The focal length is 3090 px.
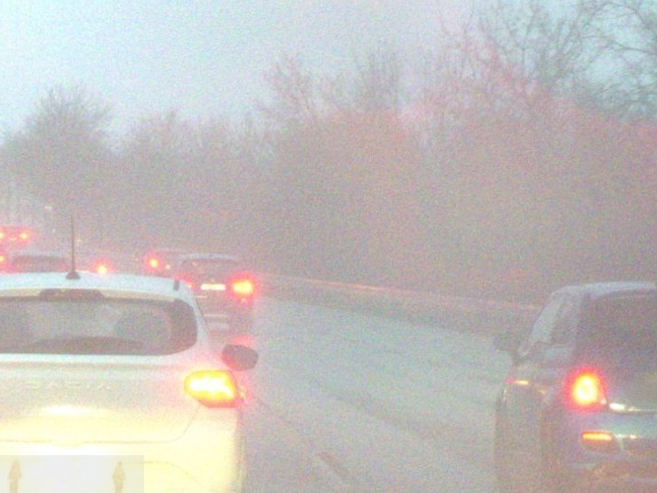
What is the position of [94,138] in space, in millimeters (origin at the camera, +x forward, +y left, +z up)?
(13636, 1035, 475)

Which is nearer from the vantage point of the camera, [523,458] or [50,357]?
[50,357]

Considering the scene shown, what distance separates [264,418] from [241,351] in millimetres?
310

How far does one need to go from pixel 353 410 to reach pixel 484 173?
5.63m

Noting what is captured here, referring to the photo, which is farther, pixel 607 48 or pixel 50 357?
pixel 607 48

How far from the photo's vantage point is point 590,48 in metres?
19.3

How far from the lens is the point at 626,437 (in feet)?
63.0

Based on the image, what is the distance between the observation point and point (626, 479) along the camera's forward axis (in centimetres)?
1918

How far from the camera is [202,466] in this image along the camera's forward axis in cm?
1365

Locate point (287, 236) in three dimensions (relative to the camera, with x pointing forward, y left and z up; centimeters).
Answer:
(1368, 18, 4)

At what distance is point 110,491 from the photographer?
13.6 m

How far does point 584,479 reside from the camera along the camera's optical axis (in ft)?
63.0

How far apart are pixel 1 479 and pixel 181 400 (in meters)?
0.87

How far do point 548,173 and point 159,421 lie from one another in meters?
6.12

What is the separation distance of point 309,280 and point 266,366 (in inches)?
16.8

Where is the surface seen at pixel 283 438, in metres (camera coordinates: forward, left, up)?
(13.65, 0.20, -0.84)

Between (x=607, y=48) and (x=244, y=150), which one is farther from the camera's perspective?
(x=607, y=48)

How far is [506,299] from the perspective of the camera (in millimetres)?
19290

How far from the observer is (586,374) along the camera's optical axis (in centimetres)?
1929

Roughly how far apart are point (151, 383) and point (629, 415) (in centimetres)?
618

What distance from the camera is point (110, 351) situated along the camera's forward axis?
1364 centimetres
